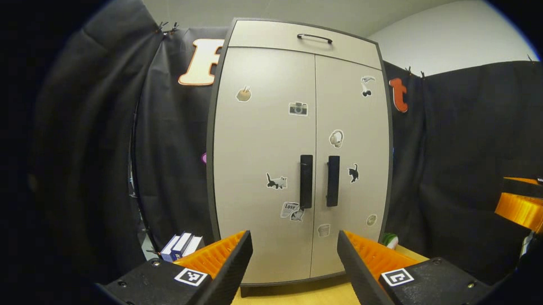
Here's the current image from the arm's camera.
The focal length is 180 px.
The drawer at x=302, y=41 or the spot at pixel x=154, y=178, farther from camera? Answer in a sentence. Of the drawer at x=302, y=41 and the spot at pixel x=154, y=178, the more remote from the camera is the spot at pixel x=154, y=178.
